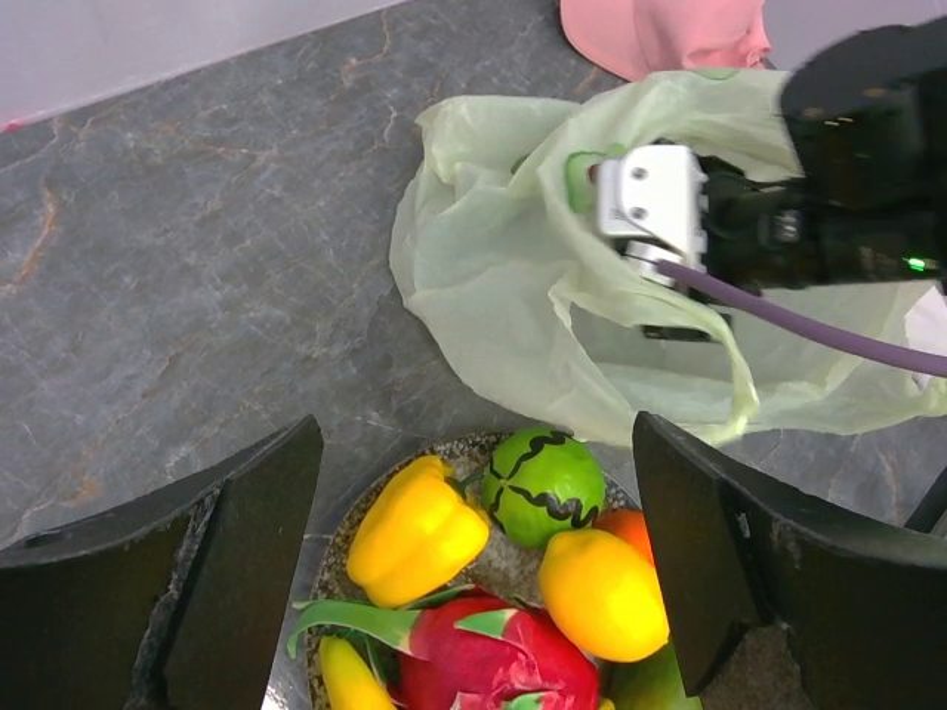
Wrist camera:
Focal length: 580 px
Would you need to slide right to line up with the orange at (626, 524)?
yep
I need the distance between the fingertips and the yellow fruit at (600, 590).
22.7 cm
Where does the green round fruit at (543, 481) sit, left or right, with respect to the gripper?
right
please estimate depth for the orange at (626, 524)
40.5 cm
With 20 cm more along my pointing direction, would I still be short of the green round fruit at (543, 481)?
nope
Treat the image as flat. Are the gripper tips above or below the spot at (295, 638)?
above
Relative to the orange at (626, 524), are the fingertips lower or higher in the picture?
higher
